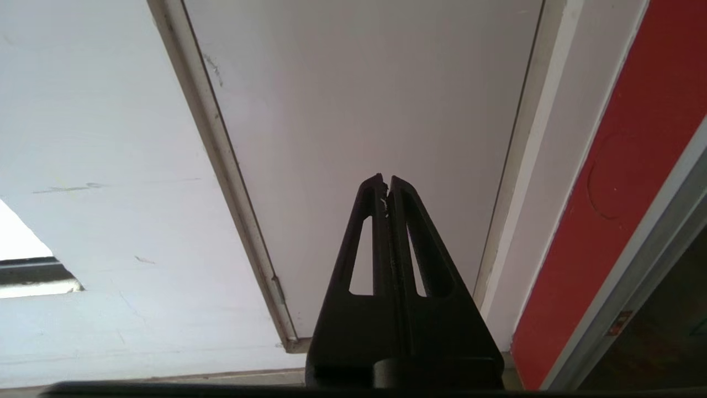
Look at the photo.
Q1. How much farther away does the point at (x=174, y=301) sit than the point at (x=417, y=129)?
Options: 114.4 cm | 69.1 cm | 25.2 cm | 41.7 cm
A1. 25.2 cm

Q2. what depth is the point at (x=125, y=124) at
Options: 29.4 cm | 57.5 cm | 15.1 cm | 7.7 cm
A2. 57.5 cm

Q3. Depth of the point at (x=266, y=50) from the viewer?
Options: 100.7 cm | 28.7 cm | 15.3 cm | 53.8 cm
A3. 53.8 cm

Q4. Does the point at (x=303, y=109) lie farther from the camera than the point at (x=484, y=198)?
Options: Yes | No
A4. No

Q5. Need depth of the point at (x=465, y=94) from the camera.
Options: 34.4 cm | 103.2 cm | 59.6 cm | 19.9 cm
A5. 59.6 cm

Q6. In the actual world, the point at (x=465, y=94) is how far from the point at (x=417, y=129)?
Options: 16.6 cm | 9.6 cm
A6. 9.6 cm

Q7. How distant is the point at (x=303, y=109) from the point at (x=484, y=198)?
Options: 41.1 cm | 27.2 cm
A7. 41.1 cm

